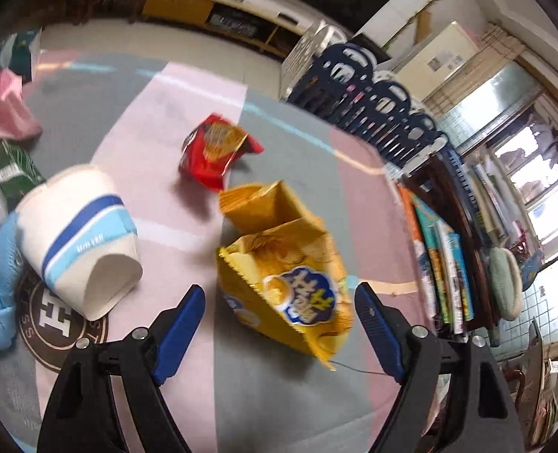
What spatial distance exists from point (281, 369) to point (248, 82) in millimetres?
1566

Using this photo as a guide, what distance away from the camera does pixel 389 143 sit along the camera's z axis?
1520 mm

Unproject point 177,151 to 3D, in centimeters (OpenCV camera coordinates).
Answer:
(-9.6, -7.2, 19.3)

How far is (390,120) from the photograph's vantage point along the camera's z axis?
1331 millimetres

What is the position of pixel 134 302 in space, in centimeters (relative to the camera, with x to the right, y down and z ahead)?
(-9.6, 5.0, 12.2)

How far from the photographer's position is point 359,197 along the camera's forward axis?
312 mm

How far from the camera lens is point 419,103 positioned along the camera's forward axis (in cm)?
188.1

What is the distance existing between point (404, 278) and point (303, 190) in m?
0.19

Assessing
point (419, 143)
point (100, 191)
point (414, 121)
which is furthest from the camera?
point (419, 143)

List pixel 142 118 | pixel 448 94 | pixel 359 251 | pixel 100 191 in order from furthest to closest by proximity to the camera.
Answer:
pixel 448 94, pixel 359 251, pixel 142 118, pixel 100 191

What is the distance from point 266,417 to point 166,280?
0.13m

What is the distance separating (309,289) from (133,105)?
0.833 feet

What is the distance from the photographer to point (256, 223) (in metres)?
0.14

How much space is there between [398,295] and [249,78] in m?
1.57

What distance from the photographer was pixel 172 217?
0.16 m

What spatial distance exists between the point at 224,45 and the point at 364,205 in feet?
6.55

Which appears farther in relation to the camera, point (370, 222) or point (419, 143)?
point (419, 143)

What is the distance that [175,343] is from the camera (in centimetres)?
7.5

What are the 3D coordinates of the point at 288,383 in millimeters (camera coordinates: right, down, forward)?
(7, 122, 146)

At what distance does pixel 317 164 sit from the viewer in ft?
0.97

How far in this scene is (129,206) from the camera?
148 millimetres

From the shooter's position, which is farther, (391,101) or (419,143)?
(419,143)

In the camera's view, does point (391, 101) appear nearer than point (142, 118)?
No
